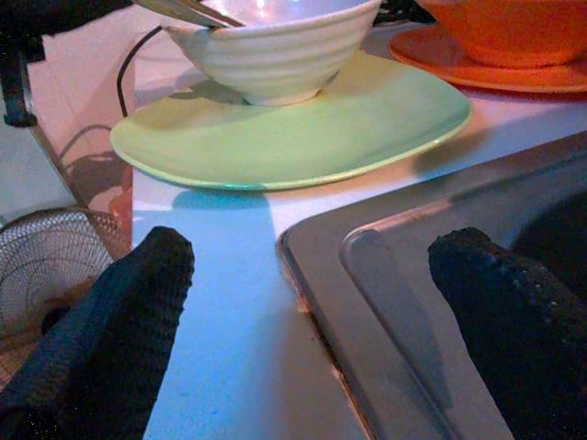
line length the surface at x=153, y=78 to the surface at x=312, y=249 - 32.9 cm.
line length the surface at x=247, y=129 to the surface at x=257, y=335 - 14.9 cm.
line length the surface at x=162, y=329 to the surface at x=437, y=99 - 21.3 cm.
